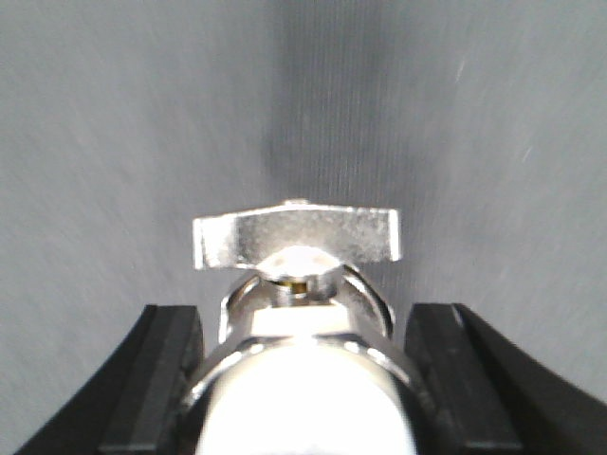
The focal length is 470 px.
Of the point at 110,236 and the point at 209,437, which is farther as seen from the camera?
the point at 110,236

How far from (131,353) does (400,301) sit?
17.7 cm

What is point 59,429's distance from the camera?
72 millimetres

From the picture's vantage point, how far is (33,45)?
24.4 centimetres

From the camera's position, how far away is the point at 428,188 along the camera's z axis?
24.0 cm

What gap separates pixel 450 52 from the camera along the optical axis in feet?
0.774

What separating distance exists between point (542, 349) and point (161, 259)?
0.662 ft

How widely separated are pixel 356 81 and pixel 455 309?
15.9 centimetres

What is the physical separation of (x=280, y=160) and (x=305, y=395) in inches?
6.70

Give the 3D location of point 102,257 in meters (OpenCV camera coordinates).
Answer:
(-0.105, 0.024, 0.247)

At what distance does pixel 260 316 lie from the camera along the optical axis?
0.334 ft

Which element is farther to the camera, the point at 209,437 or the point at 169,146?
the point at 169,146

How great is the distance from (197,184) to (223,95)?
4.8cm

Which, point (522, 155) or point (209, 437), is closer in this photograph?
point (209, 437)

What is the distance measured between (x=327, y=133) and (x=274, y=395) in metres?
0.174

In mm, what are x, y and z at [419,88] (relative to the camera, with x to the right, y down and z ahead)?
(59, -62, 237)

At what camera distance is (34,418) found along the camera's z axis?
25.1 cm

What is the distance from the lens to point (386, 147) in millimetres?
239

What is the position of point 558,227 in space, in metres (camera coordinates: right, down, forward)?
(0.129, 0.007, 0.239)

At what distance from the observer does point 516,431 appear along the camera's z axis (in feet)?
0.245

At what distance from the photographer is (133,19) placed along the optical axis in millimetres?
241
